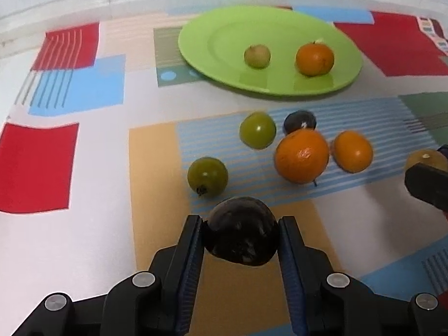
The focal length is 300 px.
1. need width of the orange at <301, 155>
Use centimetres.
4.0 centimeters
2. Compare the depth of the orange at <301, 155> and the green plate; which is closer to the camera?
the orange
3. Compare the depth of the dark round fruit at <239, 230> and the yellow fruit at <431, 157>; which is closer to the camera?
the dark round fruit
